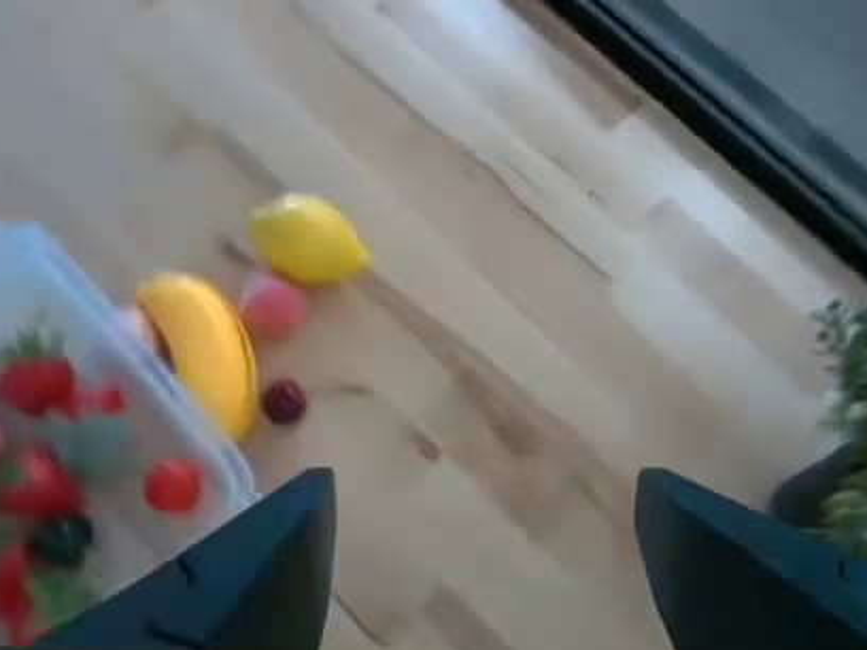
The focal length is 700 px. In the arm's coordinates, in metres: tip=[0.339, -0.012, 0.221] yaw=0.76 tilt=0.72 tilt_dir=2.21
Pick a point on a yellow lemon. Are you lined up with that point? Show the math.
Yellow lemon: at (311, 241)
Spot straight below the gripper: (412, 589)
Offset right in the picture ≈ -0.054 m
Offset up in the picture ≈ 0.162 m
Picture right, in the arm's axes = (cos(yaw), sin(yaw)) = (cos(0.76), sin(0.76)) = (0.725, 0.689)
Picture up, in the arm's axes = (-sin(yaw), cos(yaw)) = (-0.689, 0.725)
Move = offset right × picture right + offset up × picture up = -0.054 × (0.725, 0.689) + 0.162 × (-0.689, 0.725) = (-0.151, 0.080) m
New position = tip + move = (0.339, -0.012) + (-0.151, 0.080) = (0.188, 0.068) m
Distance to move = √((-0.151)² + 0.080²) = 0.171 m
Lined up (within 0.02 m)? 0.171 ≥ 0.02, so no
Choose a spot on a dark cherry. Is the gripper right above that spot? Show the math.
Dark cherry: at (283, 400)
Spot straight below the gripper: (412, 589)
Offset right in the picture ≈ -0.063 m
Offset up in the picture ≈ 0.085 m
Picture right, in the arm's axes = (cos(yaw), sin(yaw)) = (cos(0.76), sin(0.76)) = (0.725, 0.689)
Picture up, in the arm's axes = (-sin(yaw), cos(yaw)) = (-0.689, 0.725)
Move = offset right × picture right + offset up × picture up = -0.063 × (0.725, 0.689) + 0.085 × (-0.689, 0.725) = (-0.104, 0.018) m
New position = tip + move = (0.339, -0.012) + (-0.104, 0.018) = (0.235, 0.006) m
Distance to move = √((-0.104)² + 0.018²) = 0.106 m
Lined up (within 0.02 m)? 0.106 ≥ 0.02, so no
